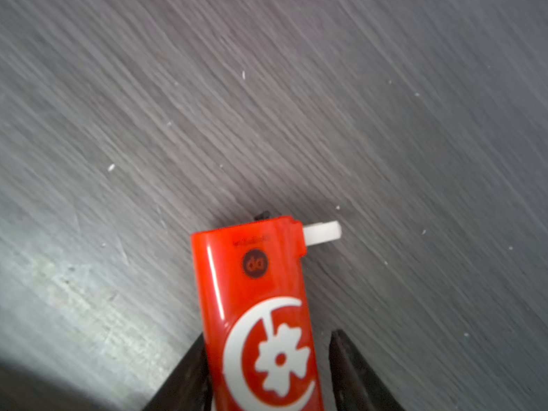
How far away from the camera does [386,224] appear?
0.346 feet

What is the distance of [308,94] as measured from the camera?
0.101 m

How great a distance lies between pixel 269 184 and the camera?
0.099m

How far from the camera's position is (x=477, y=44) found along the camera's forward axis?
111mm

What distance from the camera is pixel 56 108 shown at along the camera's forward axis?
8.9 centimetres

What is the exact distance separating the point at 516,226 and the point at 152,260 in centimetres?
17.0

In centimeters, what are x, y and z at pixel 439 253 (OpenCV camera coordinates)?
(7.8, 2.1, 10.9)

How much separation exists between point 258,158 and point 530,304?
5.98 inches

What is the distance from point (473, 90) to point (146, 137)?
14.9cm

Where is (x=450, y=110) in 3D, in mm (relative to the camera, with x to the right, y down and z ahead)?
(84, -42, 109)

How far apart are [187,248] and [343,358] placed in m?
0.068

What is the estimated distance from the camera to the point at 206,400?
0.252ft

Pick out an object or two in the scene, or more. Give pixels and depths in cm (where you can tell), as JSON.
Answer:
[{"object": "grey table", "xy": [426, 140], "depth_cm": 10.8}, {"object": "red flashlight", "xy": [256, 303]}]

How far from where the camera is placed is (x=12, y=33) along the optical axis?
3.42 inches

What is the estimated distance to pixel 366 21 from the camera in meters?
0.104

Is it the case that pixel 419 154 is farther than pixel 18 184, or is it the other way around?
pixel 419 154
